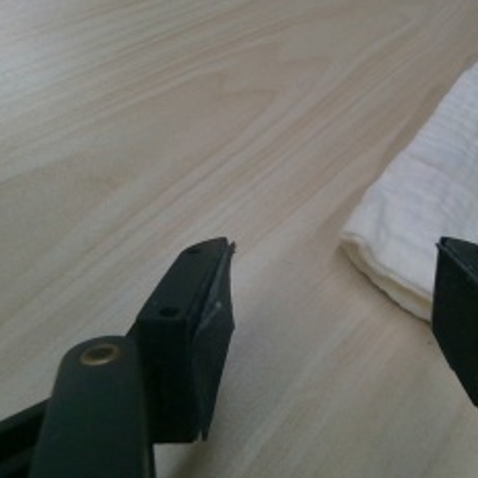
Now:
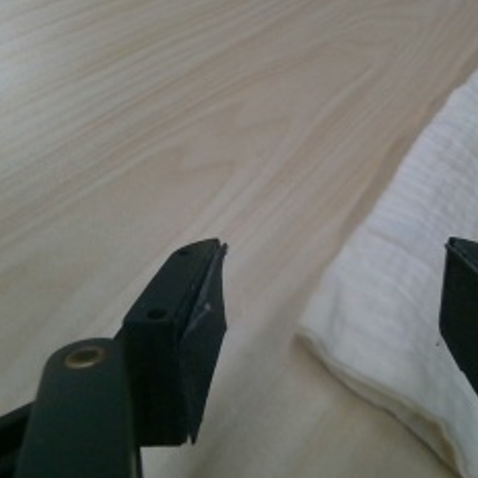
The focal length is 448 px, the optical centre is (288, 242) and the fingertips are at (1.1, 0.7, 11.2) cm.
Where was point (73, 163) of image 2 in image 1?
[117, 78]
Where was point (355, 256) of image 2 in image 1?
[397, 178]
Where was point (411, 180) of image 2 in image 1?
[452, 114]
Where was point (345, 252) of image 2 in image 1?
[386, 174]
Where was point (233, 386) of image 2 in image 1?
[271, 290]
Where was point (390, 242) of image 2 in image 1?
[432, 167]
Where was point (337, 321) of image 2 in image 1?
[382, 230]
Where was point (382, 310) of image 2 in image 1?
[426, 224]
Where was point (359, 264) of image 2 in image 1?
[402, 185]
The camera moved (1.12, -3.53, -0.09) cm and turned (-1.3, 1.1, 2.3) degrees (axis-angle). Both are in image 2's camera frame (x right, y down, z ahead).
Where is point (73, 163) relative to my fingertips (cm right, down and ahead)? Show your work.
In image 1: (117, 78)
Lens distortion: small
Corrected for the turn = (117, 78) rotated by (1.3, -1.1, -2.3) degrees = (99, 72)
Disparity in y = 72 − 163 = -91 px
Pixels from centre = 72 − 242 = -170 px
Depth = (focal length × move down − pixels from centre × move ahead) ÷ disparity = (448 × (-3.53) − (-170) × (-0.09)) ÷ (-91) = (-1581.44 − 15.3) ÷ (-91) = -1596.74 ÷ (-91) = 17.5 cm
Right of the camera = (x − centre x) × depth ÷ focal length = (73 − 288) × 17.5 ÷ 448 = -8.4 cm
Down from the camera = (y − centre y) × depth ÷ focal length = (163 − 242) × 17.5 ÷ 448 = -3.1 cm
Offset = (right, down, depth) − fingertips = (-8.4, -3.1, 17.5) − (1.1, 0.7, 11.2) = (-9.5, -3.8, 6.3) cm
Between the fingers? no
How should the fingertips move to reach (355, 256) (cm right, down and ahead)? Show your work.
In image 1: (397, 178)
Lens distortion: small
Corrected for the turn = (397, 178) rotated by (1.3, -1.1, -2.3) degrees = (385, 164)
Disparity in y = 164 − 256 = -92 px
Pixels from centre = 164 − 242 = -78 px
Depth = (focal length × move down − pixels from centre × move ahead) ÷ disparity = (448 × (-3.53) − (-78) × (-0.09)) ÷ (-92) = (-1581.44 − 7.02) ÷ (-92) = -1588.46 ÷ (-92) = 17.3 cm
Right of the camera = (x − centre x) × depth ÷ focal length = (355 − 288) × 17.3 ÷ 448 = 2.6 cm
Down from the camera = (y − centre y) × depth ÷ focal length = (256 − 242) × 17.3 ÷ 448 = 0.5 cm
Offset = (right, down, depth) − fingertips = (2.6, 0.5, 17.3) − (1.1, 0.7, 11.2) = (1.5, -0.2, 6.1) cm
Between the fingers? no
